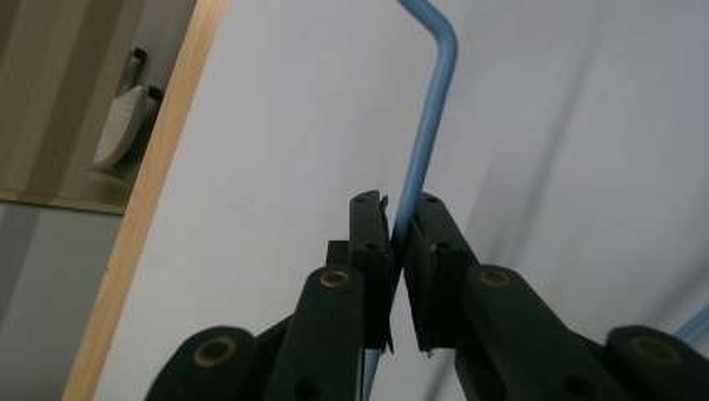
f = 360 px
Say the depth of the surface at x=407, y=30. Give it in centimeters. 17.5 centimeters.
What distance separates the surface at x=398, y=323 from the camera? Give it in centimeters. 15.1 centimeters.
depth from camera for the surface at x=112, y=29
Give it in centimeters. 107.4 centimeters.
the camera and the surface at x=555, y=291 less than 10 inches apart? Yes.
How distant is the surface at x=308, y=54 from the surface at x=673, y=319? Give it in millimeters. 201 millimeters.
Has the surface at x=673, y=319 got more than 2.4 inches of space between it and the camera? Yes.
